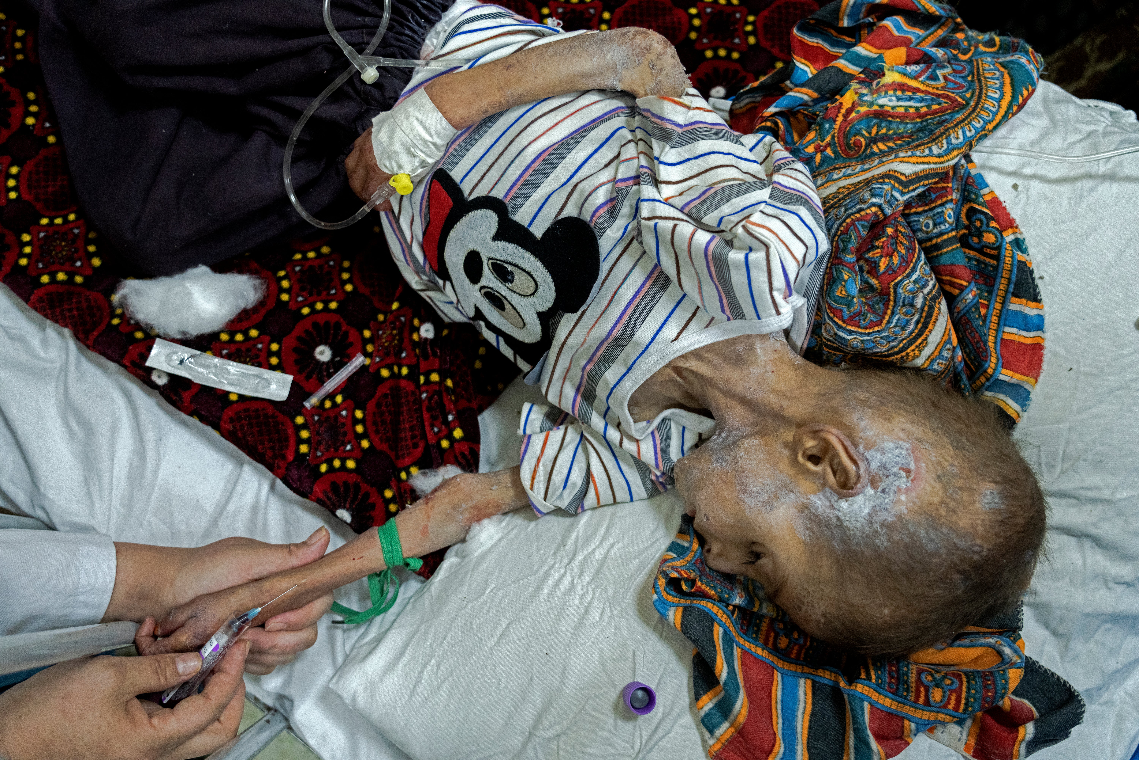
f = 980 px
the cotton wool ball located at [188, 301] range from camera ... 20 inches
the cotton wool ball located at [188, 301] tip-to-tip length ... 3 inches
